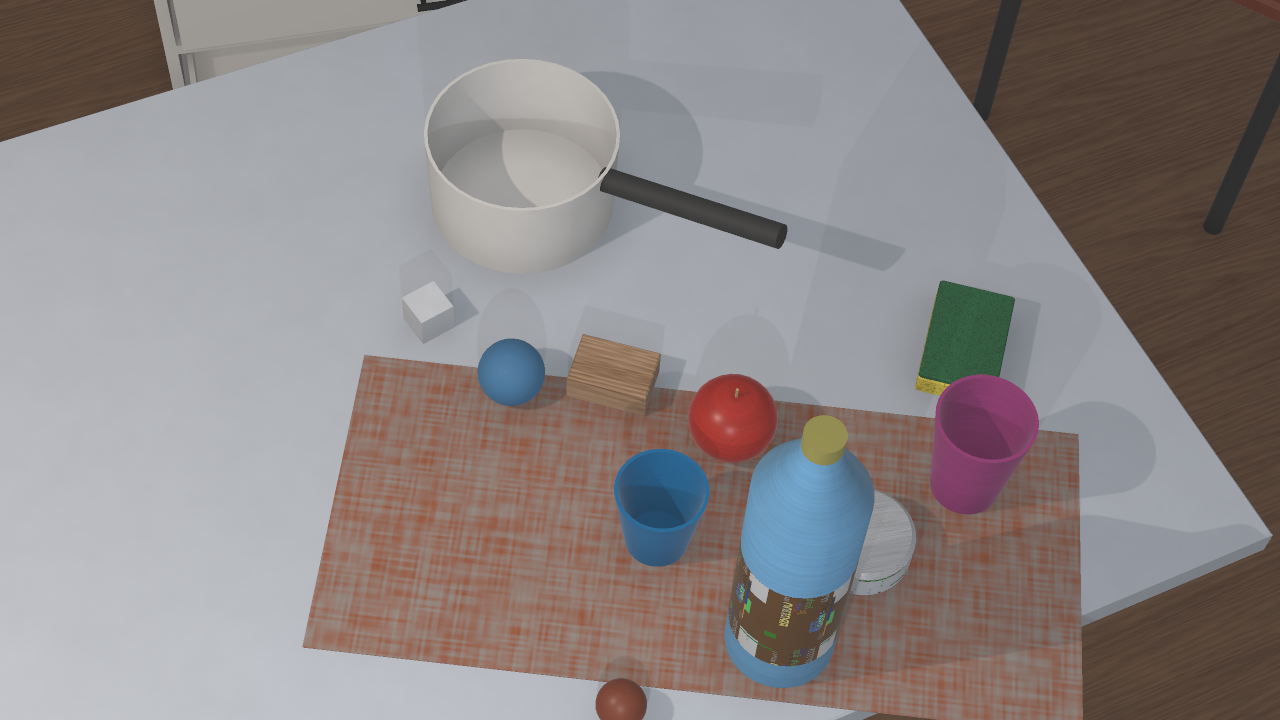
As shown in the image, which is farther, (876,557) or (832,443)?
(876,557)

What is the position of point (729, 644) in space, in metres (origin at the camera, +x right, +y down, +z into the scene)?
(0.070, 0.223, 1.640)

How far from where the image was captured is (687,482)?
1673mm

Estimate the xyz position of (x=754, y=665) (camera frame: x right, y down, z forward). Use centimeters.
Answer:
(8.9, 23.7, 161.9)

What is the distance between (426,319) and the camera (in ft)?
5.828

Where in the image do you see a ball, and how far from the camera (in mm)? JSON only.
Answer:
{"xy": [621, 700], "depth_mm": 1584}

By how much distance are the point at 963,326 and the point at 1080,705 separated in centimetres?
34.8

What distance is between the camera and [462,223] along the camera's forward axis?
181.0 cm

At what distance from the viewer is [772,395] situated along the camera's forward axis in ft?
5.865

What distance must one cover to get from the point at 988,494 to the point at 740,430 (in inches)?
8.20

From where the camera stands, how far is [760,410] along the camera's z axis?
5.589 feet

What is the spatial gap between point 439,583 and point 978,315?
521 mm

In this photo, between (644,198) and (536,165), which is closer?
(644,198)

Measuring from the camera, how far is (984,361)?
1.783 metres

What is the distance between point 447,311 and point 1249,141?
148.5 centimetres

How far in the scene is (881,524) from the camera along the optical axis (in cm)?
168.2

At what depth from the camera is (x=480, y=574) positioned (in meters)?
1.681

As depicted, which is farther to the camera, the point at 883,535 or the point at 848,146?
the point at 848,146
